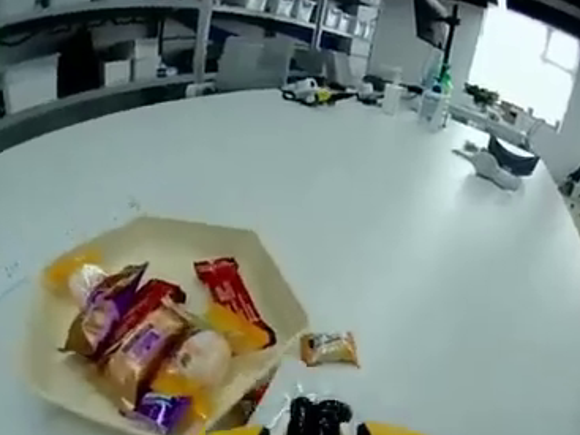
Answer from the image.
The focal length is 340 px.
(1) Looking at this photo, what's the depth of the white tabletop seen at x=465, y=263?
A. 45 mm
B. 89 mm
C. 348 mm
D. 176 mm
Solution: C
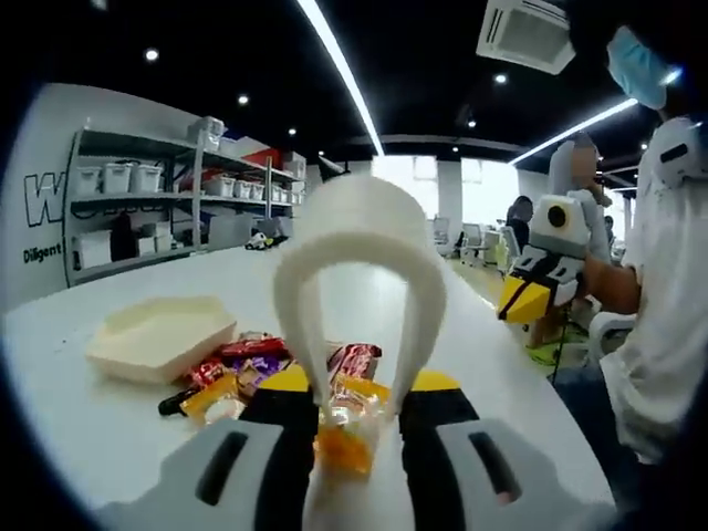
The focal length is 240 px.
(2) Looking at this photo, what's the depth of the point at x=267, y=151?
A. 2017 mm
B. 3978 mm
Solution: B
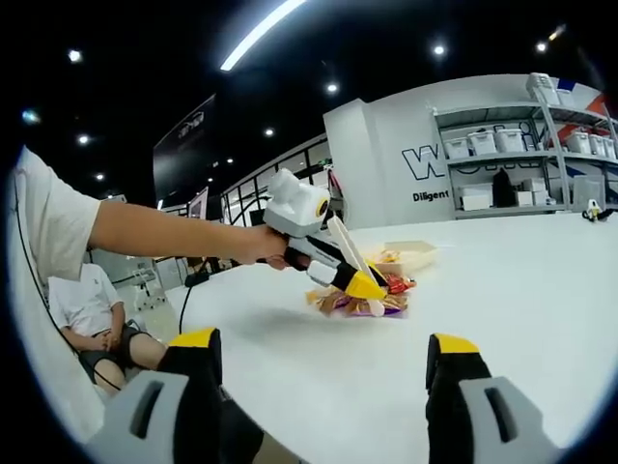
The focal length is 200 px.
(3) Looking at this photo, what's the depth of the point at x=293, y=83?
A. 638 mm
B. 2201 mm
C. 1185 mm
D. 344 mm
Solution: B
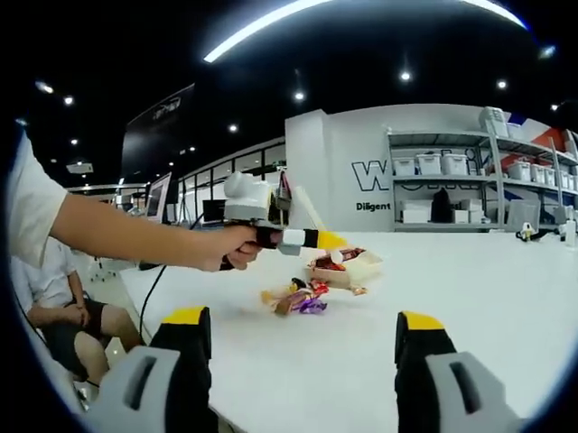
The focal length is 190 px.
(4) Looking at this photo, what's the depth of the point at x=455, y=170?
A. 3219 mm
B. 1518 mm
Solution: B
